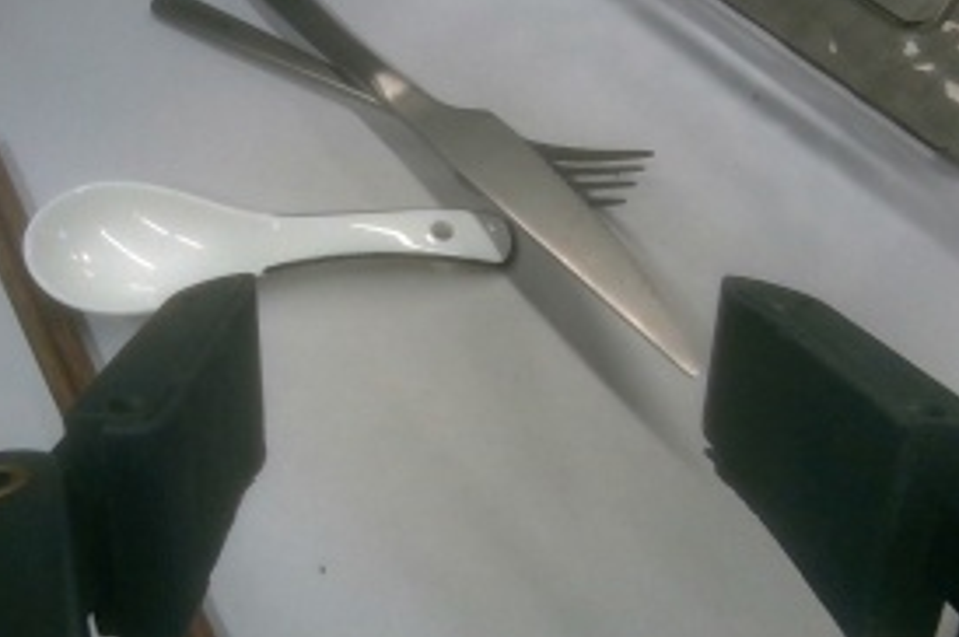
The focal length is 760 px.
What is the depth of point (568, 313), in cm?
20.7
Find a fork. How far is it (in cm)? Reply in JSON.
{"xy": [600, 169], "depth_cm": 22.5}
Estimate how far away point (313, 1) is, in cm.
26.3
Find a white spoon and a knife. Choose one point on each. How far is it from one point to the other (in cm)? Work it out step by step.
White spoon: at (131, 243), depth ≈ 21.6 cm
Knife: at (484, 152), depth ≈ 21.4 cm
Difference in the image plane ≈ 10.3 cm
Depth difference = 21.6 - 21.4 = 0.2 cm
Straight-line distance = √(difference in the image plane² + depth difference²) = √(10.3² + 0.2²) = 10.3 cm
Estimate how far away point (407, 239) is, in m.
0.21
